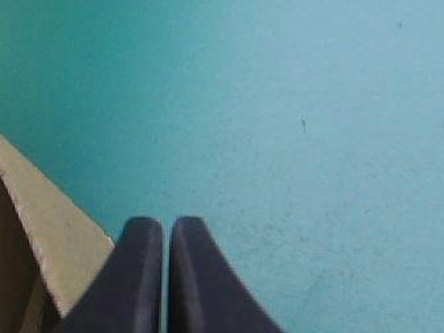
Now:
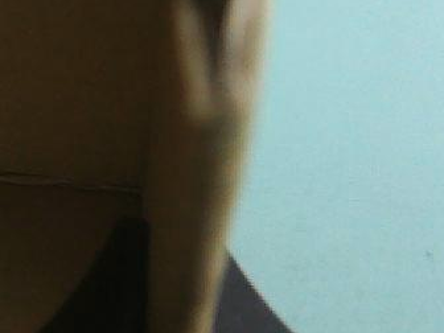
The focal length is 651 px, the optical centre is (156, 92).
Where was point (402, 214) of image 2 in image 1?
[300, 102]
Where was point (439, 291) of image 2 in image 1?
[321, 148]
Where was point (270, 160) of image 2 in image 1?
[212, 83]
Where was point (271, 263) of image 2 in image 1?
[212, 151]
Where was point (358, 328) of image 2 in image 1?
[266, 180]
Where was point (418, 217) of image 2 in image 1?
[311, 101]
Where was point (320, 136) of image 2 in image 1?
[246, 57]
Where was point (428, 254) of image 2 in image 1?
[316, 125]
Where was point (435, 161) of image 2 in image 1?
[328, 58]
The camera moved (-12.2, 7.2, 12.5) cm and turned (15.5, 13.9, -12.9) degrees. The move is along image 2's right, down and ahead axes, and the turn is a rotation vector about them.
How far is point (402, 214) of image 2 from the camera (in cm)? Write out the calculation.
Same point in image 1: (300, 102)
Lens distortion: small
Without the rotation = (300, 102) rotated by (-15.5, -13.9, 12.9) degrees = (117, 296)
Parallax in x = 117 − 402 = -285 px
Pixels from centre = 117 − 156 = -39 px
Depth = (focal length × move right − pixels from centre × move ahead) / parallax = (651 × (-12.2) − (-39) × 12.5) / (-285) = (-7942.2 − (-487.5)) / (-285) = -7454.7 / (-285) = 26.2 cm
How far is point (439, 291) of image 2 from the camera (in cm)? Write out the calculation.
Same point in image 1: (321, 148)
Lens distortion: small
Without the rotation = (321, 148) rotated by (-15.5, -13.9, 12.9) degrees = (128, 349)
Parallax in x = 128 − 439 = -311 px
Pixels from centre = 128 − 156 = -28 px
Depth = (focal length × move right − pixels from centre × move ahead) / parallax = (651 × (-12.2) − (-28) × 12.5) / (-311) = (-7942.2 − (-350)) / (-311) = -7592.2 / (-311) = 24.4 cm
